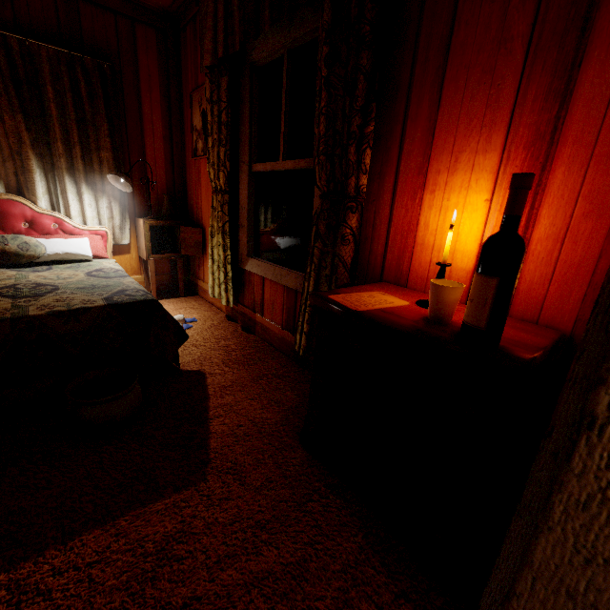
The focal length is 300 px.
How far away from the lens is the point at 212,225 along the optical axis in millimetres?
2871

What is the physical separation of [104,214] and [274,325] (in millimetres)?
2290

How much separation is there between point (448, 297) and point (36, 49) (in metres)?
3.89

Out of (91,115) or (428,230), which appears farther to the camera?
(91,115)

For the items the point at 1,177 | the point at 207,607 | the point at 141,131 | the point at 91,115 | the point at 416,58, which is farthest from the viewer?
the point at 141,131

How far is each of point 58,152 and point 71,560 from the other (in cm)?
332

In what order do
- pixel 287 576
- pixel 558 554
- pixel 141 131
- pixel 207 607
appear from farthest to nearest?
pixel 141 131 > pixel 287 576 > pixel 207 607 > pixel 558 554

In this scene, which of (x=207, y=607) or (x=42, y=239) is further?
(x=42, y=239)

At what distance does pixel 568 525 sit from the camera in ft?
1.90

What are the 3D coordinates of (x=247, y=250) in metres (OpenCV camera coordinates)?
(-0.51, -0.49, 2.71)

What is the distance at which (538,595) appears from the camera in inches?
25.1

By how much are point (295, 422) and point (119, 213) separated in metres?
3.01

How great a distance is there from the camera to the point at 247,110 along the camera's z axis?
7.82 ft

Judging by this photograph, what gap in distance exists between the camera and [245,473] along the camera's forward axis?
1.39 meters

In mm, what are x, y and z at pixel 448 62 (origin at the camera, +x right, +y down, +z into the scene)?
(587, -992, 1247)

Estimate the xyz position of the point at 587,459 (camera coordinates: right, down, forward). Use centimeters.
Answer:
(50, 28, 54)

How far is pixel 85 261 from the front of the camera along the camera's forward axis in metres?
2.88

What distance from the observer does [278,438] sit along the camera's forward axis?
5.29 ft

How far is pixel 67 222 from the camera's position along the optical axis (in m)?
3.00

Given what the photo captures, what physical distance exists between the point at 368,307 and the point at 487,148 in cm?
77

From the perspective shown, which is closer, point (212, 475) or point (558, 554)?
point (558, 554)

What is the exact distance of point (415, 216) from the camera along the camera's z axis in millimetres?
1455

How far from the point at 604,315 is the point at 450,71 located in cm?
117
